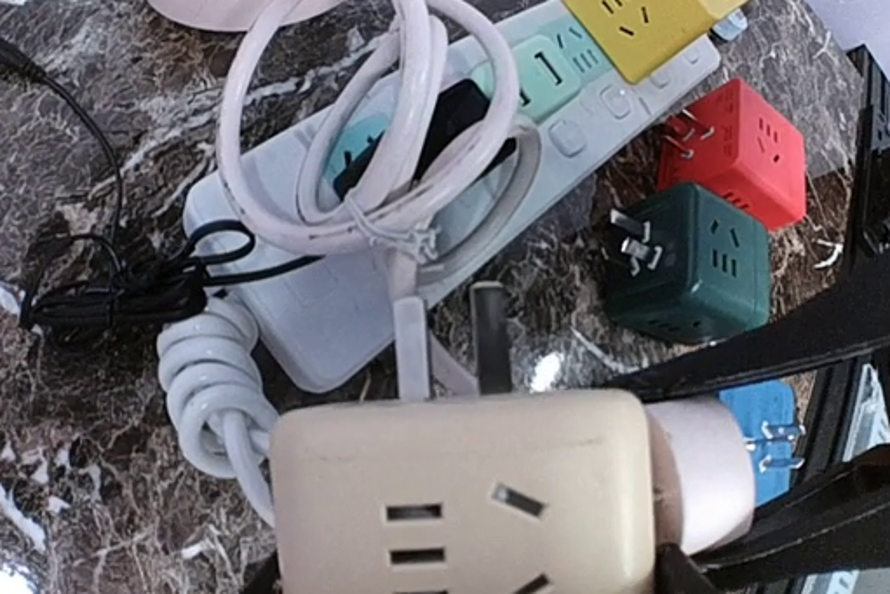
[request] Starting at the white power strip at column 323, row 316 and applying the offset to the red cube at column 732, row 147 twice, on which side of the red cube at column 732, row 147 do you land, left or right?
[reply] right
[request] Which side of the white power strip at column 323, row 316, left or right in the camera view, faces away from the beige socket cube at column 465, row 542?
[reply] left
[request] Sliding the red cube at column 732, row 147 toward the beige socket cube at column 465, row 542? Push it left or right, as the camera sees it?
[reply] left
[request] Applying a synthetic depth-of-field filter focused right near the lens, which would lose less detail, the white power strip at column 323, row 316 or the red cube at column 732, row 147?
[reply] the white power strip
